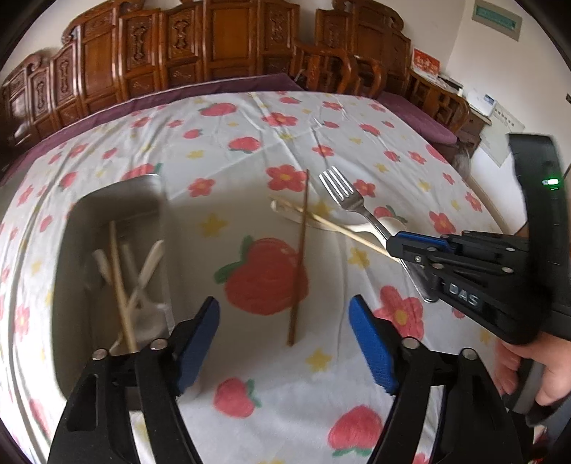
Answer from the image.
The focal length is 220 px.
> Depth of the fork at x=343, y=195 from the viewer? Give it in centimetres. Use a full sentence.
The estimated depth of the fork at x=343, y=195 from the camera is 23.0 centimetres.
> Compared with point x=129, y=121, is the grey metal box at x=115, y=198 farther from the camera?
no
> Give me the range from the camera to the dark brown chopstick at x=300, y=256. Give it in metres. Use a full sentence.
Relative to the camera, the dark brown chopstick at x=300, y=256 sits at a depth of 0.217 metres.
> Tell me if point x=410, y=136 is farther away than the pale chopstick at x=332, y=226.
yes
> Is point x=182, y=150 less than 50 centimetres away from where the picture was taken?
yes
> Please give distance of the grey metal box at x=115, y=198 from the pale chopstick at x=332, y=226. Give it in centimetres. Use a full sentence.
Between the grey metal box at x=115, y=198 and the pale chopstick at x=332, y=226, the distance is 24.3 centimetres.
